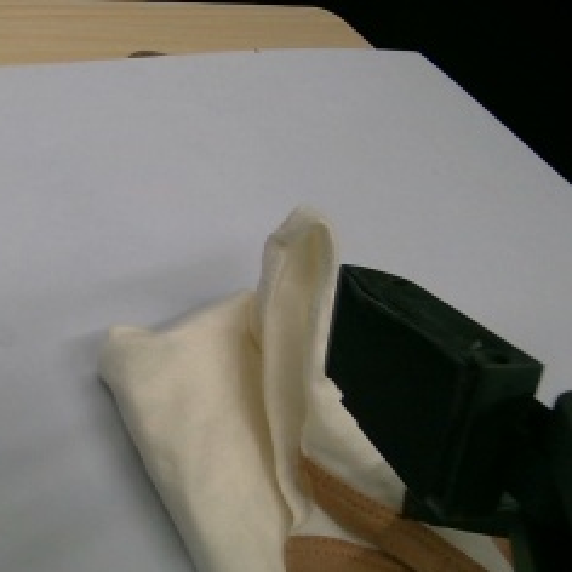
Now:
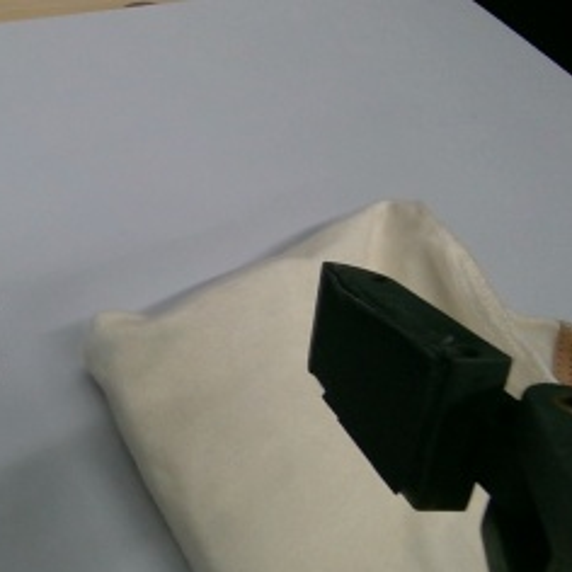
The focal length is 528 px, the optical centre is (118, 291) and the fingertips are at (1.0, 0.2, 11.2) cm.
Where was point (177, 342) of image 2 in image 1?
[181, 353]
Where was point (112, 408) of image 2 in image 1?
[120, 407]
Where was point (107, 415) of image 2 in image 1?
[115, 413]
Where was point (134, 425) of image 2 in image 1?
[139, 422]
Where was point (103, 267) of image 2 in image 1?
[114, 286]
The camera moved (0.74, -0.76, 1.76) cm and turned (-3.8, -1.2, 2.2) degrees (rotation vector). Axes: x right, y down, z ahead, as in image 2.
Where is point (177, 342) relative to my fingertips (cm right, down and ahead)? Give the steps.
Same point in image 1: (181, 353)
Lens distortion: small
Without the rotation = (181, 353) rotated by (3.8, 1.2, -2.2) degrees = (194, 315)
Disparity in y = 315 - 342 = -27 px
Pixels from centre = 315 - 291 = 24 px
Depth = (focal length * move down - pixels from centre * move ahead) / disparity = (528 * (-0.76) - 24 * 1.76) / (-27) = (-401.28 - 42.24) / (-27) = -443.52 / (-27) = 16.4 cm
Right of the camera = (x - centre x) * depth / focal length = (177 - 118) * 16.4 / 528 = 1.8 cm
Down from the camera = (y - centre y) * depth / focal length = (342 - 291) * 16.4 / 528 = 1.6 cm
From the fingertips = (right, down, depth) - fingertips = (1.8, 1.6, 16.4) - (1.0, 0.2, 11.2) = (0.8, 1.4, 5.2) cm
If I closed now, would that point be between the fingertips? no
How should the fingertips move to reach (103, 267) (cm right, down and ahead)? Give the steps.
Same point in image 1: (114, 286)
Lens distortion: small
Without the rotation = (114, 286) rotated by (3.8, 1.2, -2.2) degrees = (124, 251)
Disparity in x = 124 - 103 = 21 px
Pixels from centre = 124 - 118 = 6 px
Depth = (focal length * move right - pixels from centre * move ahead) / disparity = (528 * 0.74 - 6 * 1.76) / 21 = (390.72 - 10.56) / 21 = 380.16 / 21 = 18.1 cm
Right of the camera = (x - centre x) * depth / focal length = (103 - 118) * 18.1 / 528 = -0.5 cm
Down from the camera = (y - centre y) * depth / focal length = (267 - 291) * 18.1 / 528 = -0.8 cm
From the fingertips = (right, down, depth) - fingertips = (-0.5, -0.8, 18.1) - (1.0, 0.2, 11.2) = (-1.5, -1.0, 6.9) cm
If I closed now, would that point be between the fingertips? no
